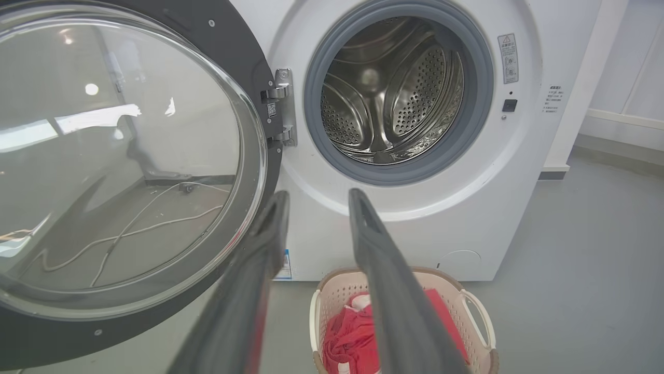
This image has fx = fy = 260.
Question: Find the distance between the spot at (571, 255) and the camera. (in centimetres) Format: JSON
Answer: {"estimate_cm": 76.4}

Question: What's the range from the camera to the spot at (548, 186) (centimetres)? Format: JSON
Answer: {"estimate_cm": 112.7}

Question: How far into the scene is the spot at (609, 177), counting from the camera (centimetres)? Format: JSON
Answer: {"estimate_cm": 117.1}

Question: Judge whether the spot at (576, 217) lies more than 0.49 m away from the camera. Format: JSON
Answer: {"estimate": true}

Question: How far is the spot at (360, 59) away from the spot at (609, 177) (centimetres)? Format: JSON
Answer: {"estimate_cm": 139.3}

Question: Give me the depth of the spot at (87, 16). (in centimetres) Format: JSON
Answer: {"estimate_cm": 21.3}

